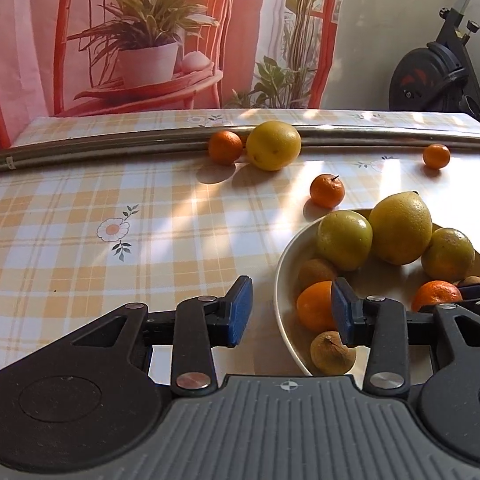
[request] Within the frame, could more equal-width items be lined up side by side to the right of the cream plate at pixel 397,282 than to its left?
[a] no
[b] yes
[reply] [a] no
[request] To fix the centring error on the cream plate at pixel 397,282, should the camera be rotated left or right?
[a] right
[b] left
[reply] [a] right
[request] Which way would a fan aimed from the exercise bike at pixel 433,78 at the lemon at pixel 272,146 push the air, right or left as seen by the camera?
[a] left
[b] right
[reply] [a] left
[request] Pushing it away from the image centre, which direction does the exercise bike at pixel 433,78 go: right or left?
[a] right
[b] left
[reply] [a] right
